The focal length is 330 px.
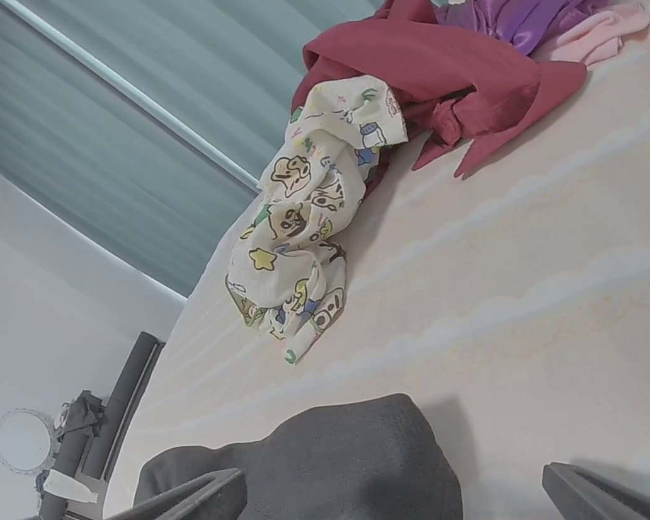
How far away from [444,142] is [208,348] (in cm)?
51.5

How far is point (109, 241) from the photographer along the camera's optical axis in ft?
8.369

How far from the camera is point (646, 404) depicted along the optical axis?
0.062 m

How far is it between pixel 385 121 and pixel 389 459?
26.9cm

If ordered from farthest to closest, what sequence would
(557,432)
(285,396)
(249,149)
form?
(249,149)
(285,396)
(557,432)

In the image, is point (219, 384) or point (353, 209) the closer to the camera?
point (353, 209)

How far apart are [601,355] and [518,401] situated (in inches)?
1.39

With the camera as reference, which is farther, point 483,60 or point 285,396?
point 285,396

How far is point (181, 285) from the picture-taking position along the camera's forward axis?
9.199ft

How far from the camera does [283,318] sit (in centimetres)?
28.0

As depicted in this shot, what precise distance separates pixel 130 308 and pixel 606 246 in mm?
3028

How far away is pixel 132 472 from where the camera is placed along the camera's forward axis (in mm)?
666

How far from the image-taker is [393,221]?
0.275 metres

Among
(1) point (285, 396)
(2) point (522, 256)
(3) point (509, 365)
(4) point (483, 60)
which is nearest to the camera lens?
(3) point (509, 365)

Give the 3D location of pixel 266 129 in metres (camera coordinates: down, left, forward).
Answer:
(-0.659, 0.307, 1.644)

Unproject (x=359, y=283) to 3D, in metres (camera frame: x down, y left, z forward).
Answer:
(0.019, -0.027, 0.258)

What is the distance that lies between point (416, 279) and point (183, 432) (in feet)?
1.449

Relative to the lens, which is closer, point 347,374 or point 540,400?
point 540,400

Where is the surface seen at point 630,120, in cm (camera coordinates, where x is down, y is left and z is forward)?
(-8.4, -15.8, 12.4)

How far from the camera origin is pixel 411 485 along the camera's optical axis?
0.307ft

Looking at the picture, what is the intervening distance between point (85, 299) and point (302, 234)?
2.878m

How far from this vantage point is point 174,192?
6.766 feet

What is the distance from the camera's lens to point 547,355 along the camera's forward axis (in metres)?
0.101
